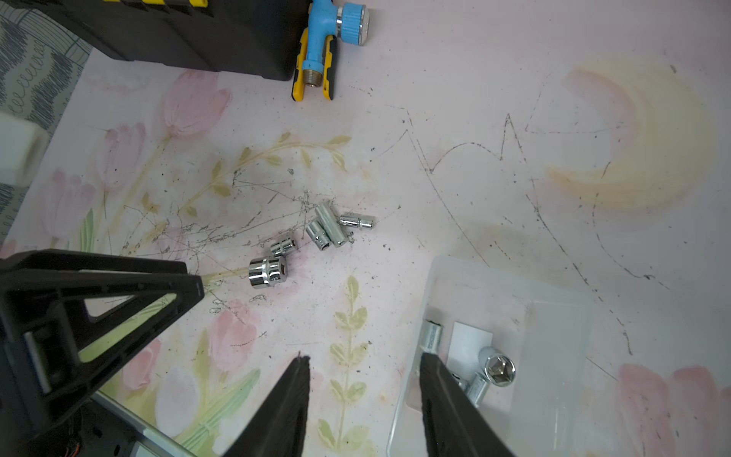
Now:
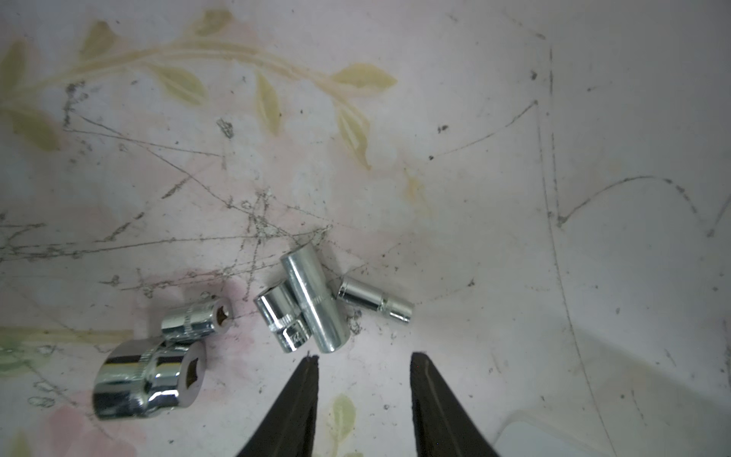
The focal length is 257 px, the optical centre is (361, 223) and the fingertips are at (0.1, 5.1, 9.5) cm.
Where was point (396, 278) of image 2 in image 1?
[365, 213]
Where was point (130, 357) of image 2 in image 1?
[259, 261]
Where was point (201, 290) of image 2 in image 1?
[284, 238]
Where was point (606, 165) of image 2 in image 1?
[443, 144]
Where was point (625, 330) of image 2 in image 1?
[479, 211]
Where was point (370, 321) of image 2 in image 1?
[357, 235]
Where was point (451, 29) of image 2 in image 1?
[368, 115]
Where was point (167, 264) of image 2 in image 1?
[269, 230]
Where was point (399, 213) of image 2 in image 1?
[361, 185]
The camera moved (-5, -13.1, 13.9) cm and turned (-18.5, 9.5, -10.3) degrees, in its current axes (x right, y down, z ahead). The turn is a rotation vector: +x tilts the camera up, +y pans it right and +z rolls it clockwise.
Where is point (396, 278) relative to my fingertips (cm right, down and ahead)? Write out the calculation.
In image 1: (365, 213)
Lens distortion: small
Corrected for the turn = (365, 213) rotated by (18.5, -9.5, 10.3) degrees = (331, 122)
Shift in y = 122 - 278 = -156 px
Pixels from centre = 122 - 223 = -101 px
Depth = (focal length * move down - pixels from centre * move ahead) / shift = (257 * (-13.1) - (-101) * 13.9) / (-156) = (-3366.7 - (-1403.9)) / (-156) = -1962.8 / (-156) = 12.6 cm
Right of the camera: about 1.7 cm
Down from the camera: about 2.5 cm
From the fingertips = (right, down, depth) - fingertips = (1.7, 2.5, 12.6) - (0.1, 5.1, 9.5) = (1.6, -2.6, 3.1) cm
Between the fingers? no
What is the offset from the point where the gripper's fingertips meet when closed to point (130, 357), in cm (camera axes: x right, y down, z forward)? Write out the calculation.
In image 1: (259, 261)
Lens distortion: small
Corrected for the turn = (259, 261) rotated by (18.5, -9.5, 10.3) degrees = (205, 152)
Shift in y = 152 - 357 = -205 px
Pixels from centre = 152 - 223 = -71 px
Depth = (focal length * move down - pixels from centre * move ahead) / shift = (257 * (-13.1) - (-71) * 13.9) / (-205) = (-3366.7 - (-986.9)) / (-205) = -2379.8 / (-205) = 11.6 cm
Right of the camera: about -10.5 cm
Down from the camera: about 5.7 cm
From the fingertips = (right, down, depth) - fingertips = (-10.5, 5.7, 11.6) - (0.1, 5.1, 9.5) = (-10.6, 0.6, 2.1) cm
Between the fingers? no
